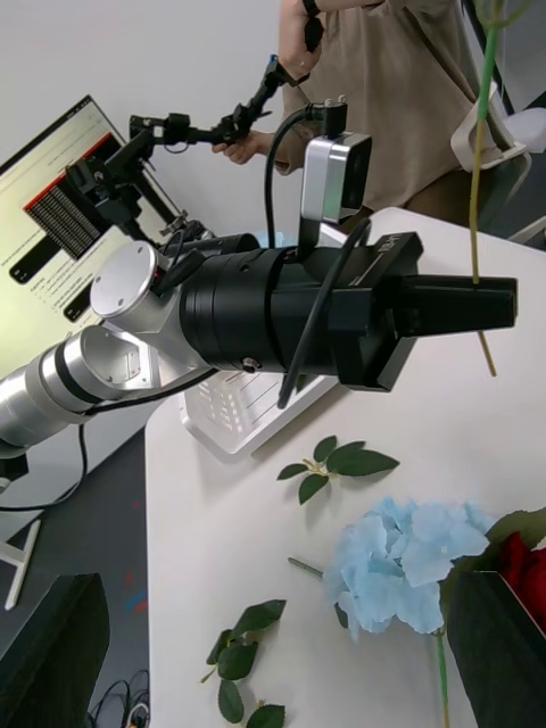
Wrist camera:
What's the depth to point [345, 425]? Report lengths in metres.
0.610
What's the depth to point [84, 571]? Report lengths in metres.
2.241
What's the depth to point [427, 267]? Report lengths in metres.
0.715
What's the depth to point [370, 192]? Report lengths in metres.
1.046
